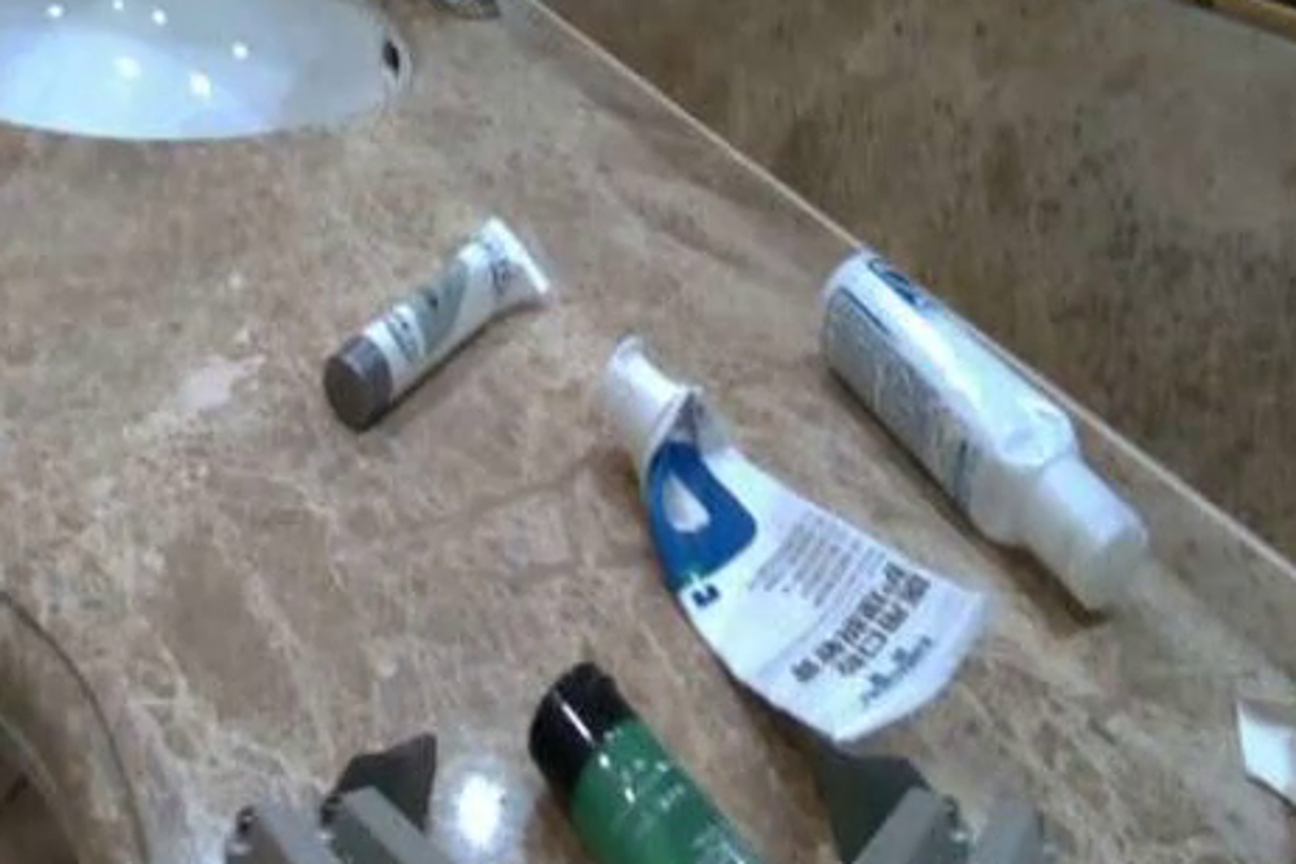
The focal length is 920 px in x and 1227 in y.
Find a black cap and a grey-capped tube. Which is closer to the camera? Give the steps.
Black cap: at (576, 722), depth: about 21.7 cm
Grey-capped tube: at (427, 318), depth: about 33.6 cm
Depths: 21.7 < 33.6
Closer: black cap
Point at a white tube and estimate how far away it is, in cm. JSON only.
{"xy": [972, 422], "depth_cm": 31.0}
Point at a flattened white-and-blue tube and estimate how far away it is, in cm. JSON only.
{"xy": [784, 565], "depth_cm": 27.7}
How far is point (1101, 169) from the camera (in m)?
0.366
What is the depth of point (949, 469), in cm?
31.9
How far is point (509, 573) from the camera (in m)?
0.280
